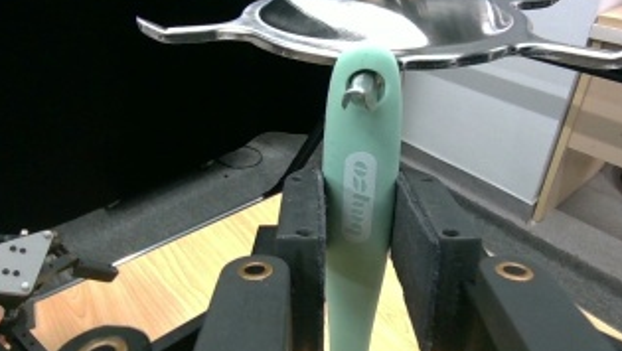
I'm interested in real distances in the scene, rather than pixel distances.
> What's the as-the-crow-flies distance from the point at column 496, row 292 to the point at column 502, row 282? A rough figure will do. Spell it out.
Three millimetres
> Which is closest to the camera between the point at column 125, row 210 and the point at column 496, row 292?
The point at column 496, row 292
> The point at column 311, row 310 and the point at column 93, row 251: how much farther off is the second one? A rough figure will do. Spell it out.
One thousand four hundred fourteen millimetres
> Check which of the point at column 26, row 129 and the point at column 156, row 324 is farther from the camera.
The point at column 26, row 129
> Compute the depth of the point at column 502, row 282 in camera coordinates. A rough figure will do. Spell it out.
Sixty-five millimetres
